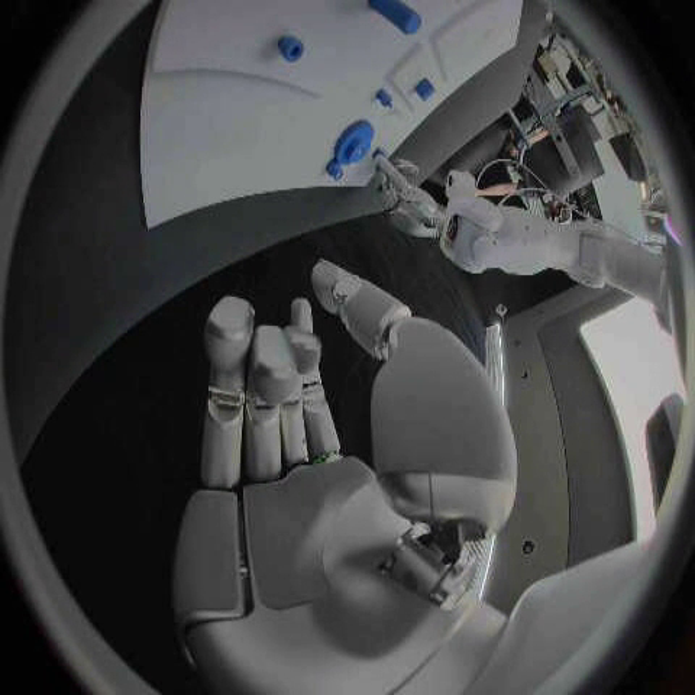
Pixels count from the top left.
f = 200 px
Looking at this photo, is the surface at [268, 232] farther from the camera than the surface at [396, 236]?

no

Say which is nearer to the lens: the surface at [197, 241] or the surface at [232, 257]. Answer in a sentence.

Comparing how far the surface at [197, 241] and the surface at [232, 257] are from the camera, the nearer is the surface at [197, 241].

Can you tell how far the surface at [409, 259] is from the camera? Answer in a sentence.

In camera coordinates, the surface at [409, 259] has a depth of 140.9 cm.

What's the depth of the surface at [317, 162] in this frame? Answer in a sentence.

Relative to the camera, the surface at [317, 162] sits at a depth of 21.1 cm.

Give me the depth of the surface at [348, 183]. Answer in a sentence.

The z-distance from the camera to the surface at [348, 183] is 31.4 cm.

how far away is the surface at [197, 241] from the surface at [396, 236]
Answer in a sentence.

From the surface at [396, 236] to the surface at [197, 241] it is 146.5 cm.

